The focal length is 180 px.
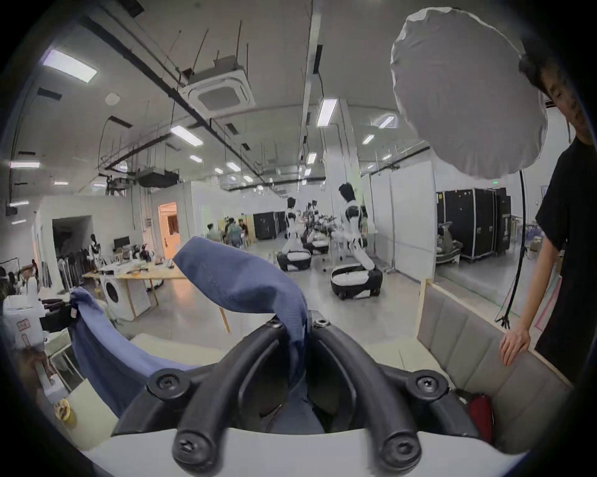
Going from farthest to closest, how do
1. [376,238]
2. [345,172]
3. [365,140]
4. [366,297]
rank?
[365,140], [345,172], [376,238], [366,297]

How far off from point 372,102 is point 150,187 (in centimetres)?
960.4

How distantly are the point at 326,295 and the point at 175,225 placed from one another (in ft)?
22.893

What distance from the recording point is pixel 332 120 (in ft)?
16.469

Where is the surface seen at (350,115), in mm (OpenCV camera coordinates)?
(1913, -4590, 5330)

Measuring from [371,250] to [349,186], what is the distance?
2.334m

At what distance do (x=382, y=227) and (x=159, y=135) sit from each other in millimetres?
6442

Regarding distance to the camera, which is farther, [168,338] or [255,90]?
[255,90]

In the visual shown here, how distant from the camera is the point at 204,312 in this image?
7.330ft

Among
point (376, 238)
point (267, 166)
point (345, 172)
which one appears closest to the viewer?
point (376, 238)

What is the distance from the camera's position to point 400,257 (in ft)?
8.967

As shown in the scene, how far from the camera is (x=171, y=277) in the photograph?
1548 mm

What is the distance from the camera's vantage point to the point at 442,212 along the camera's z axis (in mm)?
3097

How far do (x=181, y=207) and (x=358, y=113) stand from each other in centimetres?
781.6

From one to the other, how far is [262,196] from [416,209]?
6.516m

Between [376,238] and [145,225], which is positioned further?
[145,225]

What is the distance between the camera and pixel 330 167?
17.528 ft

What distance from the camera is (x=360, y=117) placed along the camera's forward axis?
17.845 feet

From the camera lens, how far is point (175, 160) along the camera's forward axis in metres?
5.943

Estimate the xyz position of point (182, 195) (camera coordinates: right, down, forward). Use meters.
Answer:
(-4.669, -1.723, 5.968)

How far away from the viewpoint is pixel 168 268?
1806 mm

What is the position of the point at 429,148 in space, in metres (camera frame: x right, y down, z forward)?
(5.506, -3.790, 5.468)

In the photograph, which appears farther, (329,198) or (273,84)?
(329,198)
